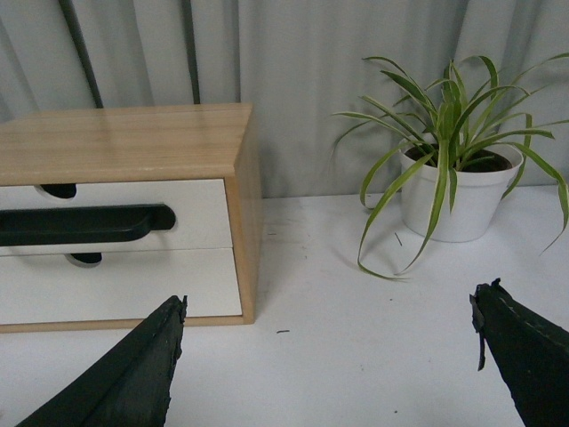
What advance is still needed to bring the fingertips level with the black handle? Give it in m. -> 0.204
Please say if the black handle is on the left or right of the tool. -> left
